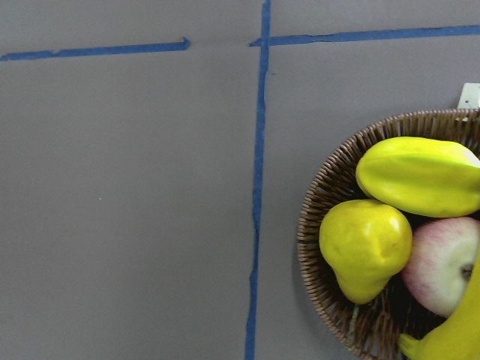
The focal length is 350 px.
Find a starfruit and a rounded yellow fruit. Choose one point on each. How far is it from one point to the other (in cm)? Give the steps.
Starfruit: at (424, 176), depth ≈ 27.5 cm
Rounded yellow fruit: at (365, 234), depth ≈ 26.5 cm
Gap in the image plane ≈ 6.7 cm
Depth gap = 27.5 - 26.5 = 1.0 cm
Straight-line distance = √(gap in the image plane² + depth gap²) = √(6.7² + 1.0²) = 6.8 cm
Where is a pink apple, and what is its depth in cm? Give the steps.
Location: (436, 274)
Edges: (424, 307), (454, 218)
Span in the image = √((454 - 424)² + (307 - 218)²) = 94 px
Actual span ≈ 7.4 cm
Distance = focal length · actual span / span in the image = 350 · 7.4 / 94 = 27.6 cm
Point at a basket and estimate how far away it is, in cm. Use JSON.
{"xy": [394, 313], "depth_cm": 32.3}
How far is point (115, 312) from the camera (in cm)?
38.5
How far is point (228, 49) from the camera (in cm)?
39.1
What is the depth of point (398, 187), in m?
0.281
